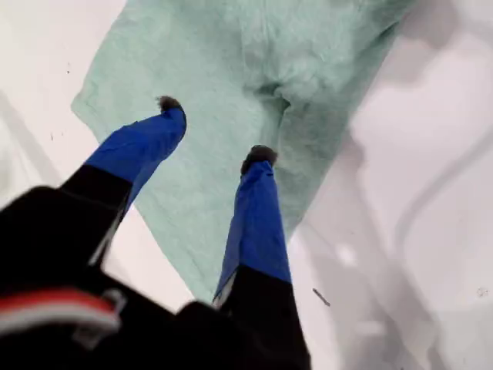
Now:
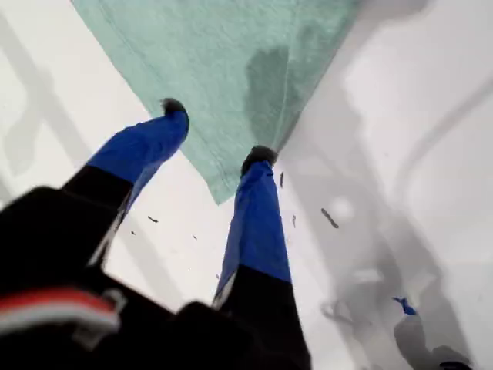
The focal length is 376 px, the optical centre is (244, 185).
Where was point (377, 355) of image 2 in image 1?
out of view
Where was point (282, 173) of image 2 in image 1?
hidden
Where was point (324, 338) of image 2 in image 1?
out of view
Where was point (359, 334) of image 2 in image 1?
out of view
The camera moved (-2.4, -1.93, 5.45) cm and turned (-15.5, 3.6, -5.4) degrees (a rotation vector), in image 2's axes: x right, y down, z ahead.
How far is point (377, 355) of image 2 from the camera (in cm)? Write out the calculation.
Match in image 1: out of view, so can't triangulate
Depth by eye ≈ 27.1 cm
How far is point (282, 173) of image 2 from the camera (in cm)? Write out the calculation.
Match in image 1: hidden, so can't triangulate
Depth by eye ≈ 24.4 cm
